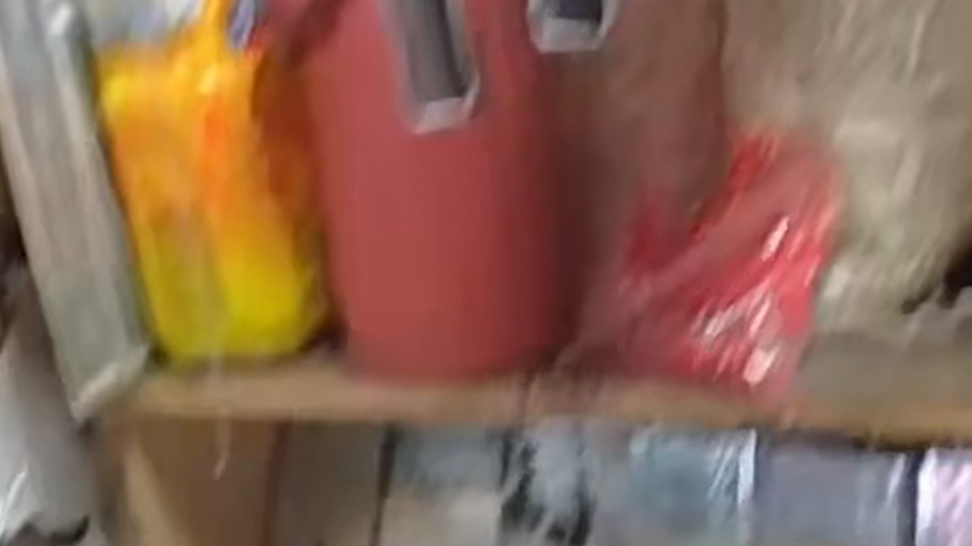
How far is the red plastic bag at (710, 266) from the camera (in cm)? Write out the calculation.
Edges: (581, 365), (821, 152)
True span ≈ 11.8 cm
Apparent span = √((821 - 581)² + (365 - 152)²) = 321 px
Focal length ≈ 1430 px
Distance = focal length · true span / apparent span = 1430 · 11.8 / 321 = 52.6 cm
